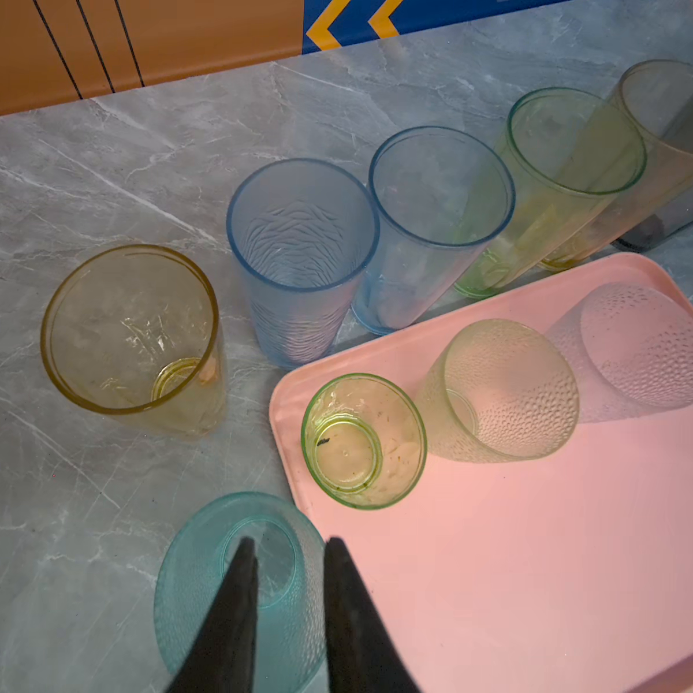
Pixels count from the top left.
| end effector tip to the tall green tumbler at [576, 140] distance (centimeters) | 31.3 |
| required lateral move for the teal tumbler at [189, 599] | left |
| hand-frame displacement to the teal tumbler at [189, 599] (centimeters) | 4.6 to the left / 8.2 down / 4.0 forward |
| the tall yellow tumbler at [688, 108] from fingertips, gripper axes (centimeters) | 27.6 to the right / 10.1 up / 24.7 forward |
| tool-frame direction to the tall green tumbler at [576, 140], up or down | up |
